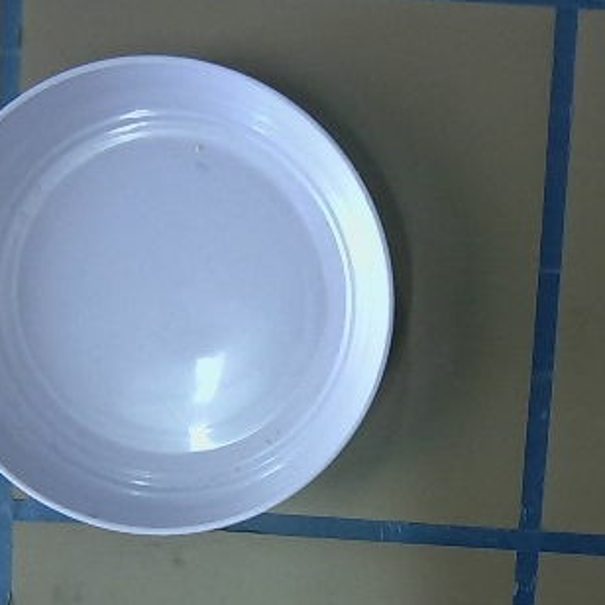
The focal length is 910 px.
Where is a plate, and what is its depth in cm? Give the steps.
Pixel: (158, 295)
Edge pixels: (156, 55), (156, 533)
Apparent size = 533 - 55 = 478 px
Physical size ≈ 20.1 cm
Distance = focal length * physical size / apparent size = 910 * 20.1 / 478 = 38.3 cm
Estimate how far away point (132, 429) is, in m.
0.41
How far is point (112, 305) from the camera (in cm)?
40.6
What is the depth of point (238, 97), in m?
0.38
